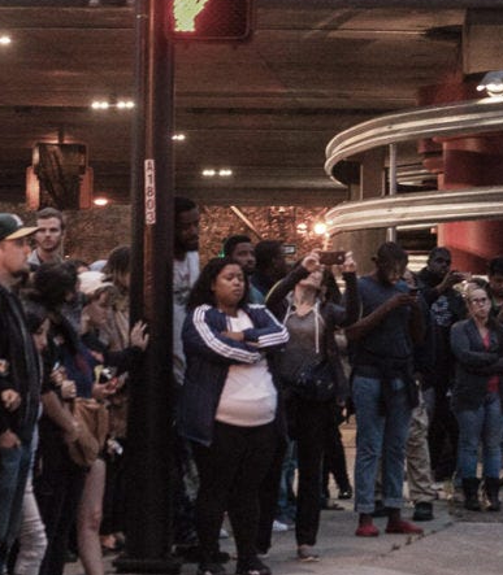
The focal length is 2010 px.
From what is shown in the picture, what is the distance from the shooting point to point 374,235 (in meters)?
20.8

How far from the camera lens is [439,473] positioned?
1770cm

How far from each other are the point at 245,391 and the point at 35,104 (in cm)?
1680

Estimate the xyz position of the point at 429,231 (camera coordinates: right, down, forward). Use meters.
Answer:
(1.86, -0.58, 20.93)

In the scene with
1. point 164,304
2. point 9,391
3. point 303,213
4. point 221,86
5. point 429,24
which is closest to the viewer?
point 9,391

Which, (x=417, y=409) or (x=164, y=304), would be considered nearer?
(x=164, y=304)

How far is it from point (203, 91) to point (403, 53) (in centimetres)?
515

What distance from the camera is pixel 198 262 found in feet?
43.5

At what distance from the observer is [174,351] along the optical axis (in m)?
12.8

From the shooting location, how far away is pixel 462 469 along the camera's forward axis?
1617 cm

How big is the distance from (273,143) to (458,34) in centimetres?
1312

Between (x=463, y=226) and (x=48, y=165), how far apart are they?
13422 mm

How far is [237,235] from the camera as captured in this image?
1319 cm

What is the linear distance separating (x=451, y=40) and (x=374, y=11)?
6.64 ft

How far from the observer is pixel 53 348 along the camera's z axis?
10519 millimetres

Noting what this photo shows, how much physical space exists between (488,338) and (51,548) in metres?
6.33

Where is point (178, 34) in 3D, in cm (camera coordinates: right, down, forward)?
(-43, -149, 1181)

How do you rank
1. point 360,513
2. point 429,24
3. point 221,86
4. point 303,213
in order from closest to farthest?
point 360,513 → point 429,24 → point 221,86 → point 303,213

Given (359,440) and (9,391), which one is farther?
(359,440)

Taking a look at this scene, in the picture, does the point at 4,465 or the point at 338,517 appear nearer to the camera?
the point at 4,465

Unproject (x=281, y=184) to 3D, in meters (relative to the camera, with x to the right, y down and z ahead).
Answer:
(0.61, -2.11, 41.19)

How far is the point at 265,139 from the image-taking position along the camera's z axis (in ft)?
105

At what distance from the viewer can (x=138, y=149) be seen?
39.6 ft
